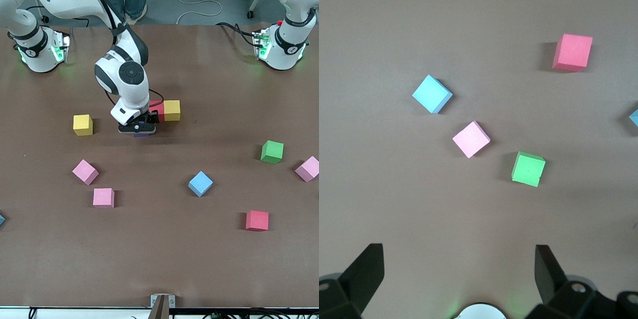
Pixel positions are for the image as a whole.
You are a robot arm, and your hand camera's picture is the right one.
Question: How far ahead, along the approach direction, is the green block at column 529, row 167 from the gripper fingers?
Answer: 0.421 m from the fingertips.

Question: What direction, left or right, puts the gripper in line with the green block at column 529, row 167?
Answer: Confirmed: right.

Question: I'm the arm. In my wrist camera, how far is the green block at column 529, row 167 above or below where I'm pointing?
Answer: Move 0.013 m up.

